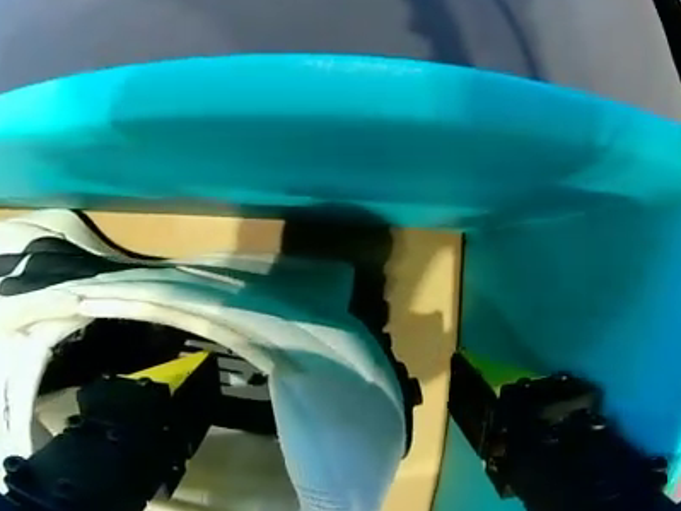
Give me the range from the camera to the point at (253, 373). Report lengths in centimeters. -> 13.1
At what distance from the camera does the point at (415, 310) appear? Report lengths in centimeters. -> 17.4
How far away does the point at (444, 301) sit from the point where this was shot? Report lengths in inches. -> 6.8
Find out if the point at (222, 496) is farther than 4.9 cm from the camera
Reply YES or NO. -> YES.
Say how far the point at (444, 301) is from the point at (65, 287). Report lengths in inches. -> 6.3
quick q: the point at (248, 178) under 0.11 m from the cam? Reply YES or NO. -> YES.
